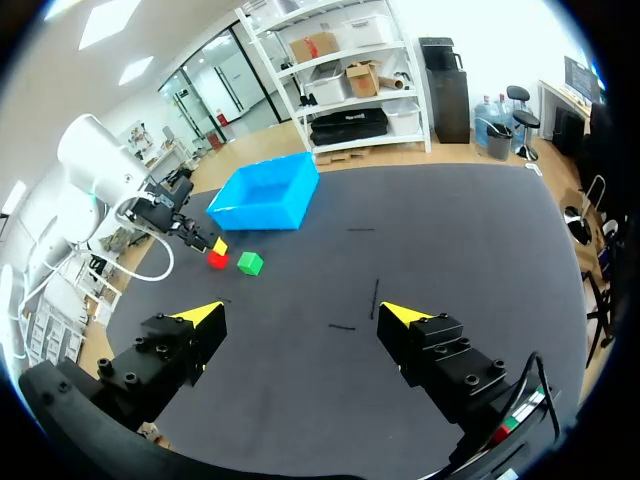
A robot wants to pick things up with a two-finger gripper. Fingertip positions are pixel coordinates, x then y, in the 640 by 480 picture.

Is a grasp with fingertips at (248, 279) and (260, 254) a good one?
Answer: Yes

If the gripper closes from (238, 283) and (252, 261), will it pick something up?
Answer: No

